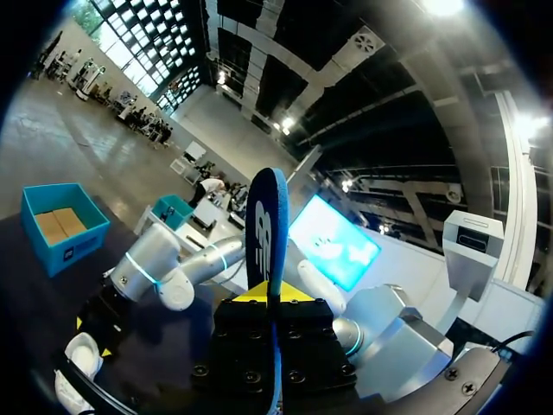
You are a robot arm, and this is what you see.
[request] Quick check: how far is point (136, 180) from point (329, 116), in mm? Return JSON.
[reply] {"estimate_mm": 6158}
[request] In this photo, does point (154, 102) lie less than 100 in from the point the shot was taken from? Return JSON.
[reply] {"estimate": false}
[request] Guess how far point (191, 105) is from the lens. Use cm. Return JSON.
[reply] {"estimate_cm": 743.1}
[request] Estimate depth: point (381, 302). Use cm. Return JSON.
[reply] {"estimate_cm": 42.7}
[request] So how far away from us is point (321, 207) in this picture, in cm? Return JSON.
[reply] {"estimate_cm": 196.2}
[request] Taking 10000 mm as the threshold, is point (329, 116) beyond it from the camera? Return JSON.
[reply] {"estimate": false}
